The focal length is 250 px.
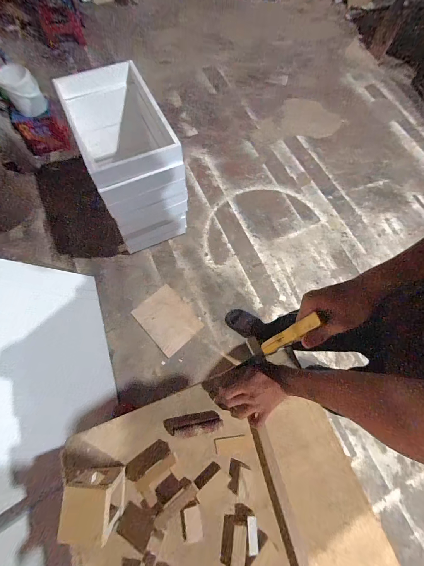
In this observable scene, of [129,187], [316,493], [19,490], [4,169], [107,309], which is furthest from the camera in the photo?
[4,169]

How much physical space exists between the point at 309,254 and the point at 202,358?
85.3 cm

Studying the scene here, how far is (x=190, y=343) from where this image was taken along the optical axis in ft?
4.188

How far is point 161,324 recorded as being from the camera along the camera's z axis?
4.347ft

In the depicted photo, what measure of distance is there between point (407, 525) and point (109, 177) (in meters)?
1.826

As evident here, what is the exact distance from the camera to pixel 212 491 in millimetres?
475

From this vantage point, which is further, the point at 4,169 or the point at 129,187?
the point at 4,169

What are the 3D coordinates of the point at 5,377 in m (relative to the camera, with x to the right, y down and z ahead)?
(-0.760, 0.346, 0.930)

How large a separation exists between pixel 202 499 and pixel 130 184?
101.5 cm

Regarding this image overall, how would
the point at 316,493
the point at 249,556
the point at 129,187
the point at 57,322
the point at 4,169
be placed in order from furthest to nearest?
the point at 4,169 → the point at 57,322 → the point at 129,187 → the point at 316,493 → the point at 249,556

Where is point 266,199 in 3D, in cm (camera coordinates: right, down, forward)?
(34.1, -52.6, 159.0)

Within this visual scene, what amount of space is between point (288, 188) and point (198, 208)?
586 mm

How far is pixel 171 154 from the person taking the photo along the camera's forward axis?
0.969 metres

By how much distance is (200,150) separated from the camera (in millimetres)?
1767

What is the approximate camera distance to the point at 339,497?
1.594 ft

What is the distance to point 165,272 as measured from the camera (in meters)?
1.420

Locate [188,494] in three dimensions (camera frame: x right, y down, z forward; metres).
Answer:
(-0.043, 0.391, 0.468)

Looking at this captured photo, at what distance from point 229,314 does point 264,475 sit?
847 mm

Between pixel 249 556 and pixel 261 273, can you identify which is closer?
pixel 249 556

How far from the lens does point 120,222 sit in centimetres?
120.3

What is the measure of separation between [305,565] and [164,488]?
27.2 cm

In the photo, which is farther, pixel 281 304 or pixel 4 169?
pixel 4 169

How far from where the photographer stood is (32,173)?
66.86 inches
